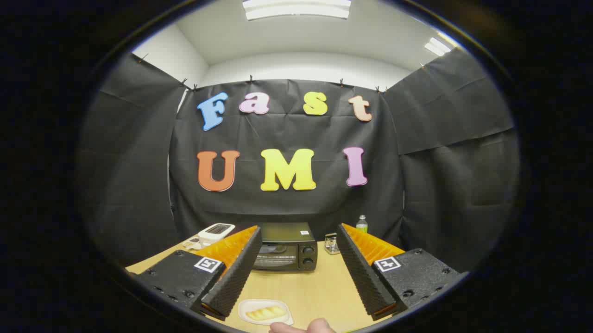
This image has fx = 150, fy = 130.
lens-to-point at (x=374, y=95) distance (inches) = 45.1
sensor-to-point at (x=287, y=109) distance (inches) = 42.3
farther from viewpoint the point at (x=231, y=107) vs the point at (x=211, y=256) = point at (x=231, y=107)
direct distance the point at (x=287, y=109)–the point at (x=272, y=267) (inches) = 45.1
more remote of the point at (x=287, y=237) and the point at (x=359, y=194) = point at (x=359, y=194)
